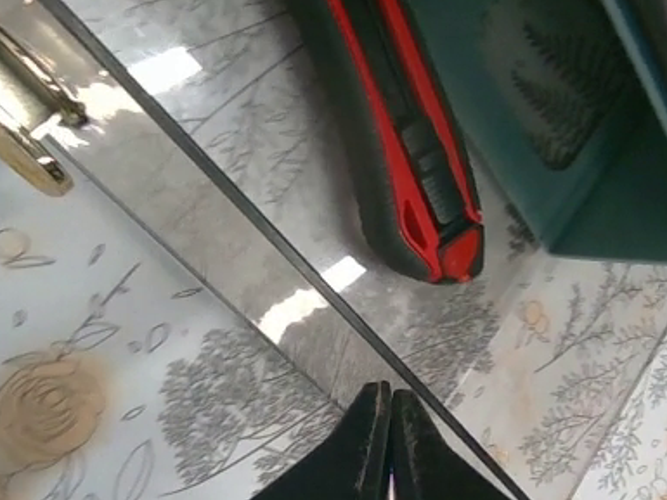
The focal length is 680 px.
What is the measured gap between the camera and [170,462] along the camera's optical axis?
0.197m

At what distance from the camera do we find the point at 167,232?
0.641 feet

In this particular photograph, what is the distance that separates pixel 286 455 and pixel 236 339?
4.3 cm

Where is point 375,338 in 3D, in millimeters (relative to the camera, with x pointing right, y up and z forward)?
(14, -31, 232)

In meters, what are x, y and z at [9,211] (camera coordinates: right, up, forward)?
(-0.079, 0.009, 0.176)

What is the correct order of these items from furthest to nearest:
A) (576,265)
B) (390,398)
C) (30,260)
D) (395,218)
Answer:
1. (576,265)
2. (395,218)
3. (30,260)
4. (390,398)

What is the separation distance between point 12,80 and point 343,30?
83 mm

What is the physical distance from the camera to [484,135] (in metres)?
0.249

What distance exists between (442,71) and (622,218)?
8.6 cm

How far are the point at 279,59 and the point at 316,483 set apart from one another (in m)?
0.152

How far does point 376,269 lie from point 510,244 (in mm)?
63

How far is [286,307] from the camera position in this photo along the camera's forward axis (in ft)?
0.705

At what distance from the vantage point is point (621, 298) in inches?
11.85

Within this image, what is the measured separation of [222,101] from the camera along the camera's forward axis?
0.665 feet

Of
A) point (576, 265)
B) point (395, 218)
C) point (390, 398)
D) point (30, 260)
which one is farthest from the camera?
point (576, 265)

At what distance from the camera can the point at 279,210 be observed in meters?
0.213

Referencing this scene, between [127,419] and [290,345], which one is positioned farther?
[290,345]

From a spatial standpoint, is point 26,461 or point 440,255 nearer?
point 26,461

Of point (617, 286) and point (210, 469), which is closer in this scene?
point (210, 469)

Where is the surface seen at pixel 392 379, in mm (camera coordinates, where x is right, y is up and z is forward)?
(21, -46, 237)

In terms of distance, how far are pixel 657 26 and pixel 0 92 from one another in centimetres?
15.5

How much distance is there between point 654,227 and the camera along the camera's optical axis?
0.758 feet

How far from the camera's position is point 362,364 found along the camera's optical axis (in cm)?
23.0
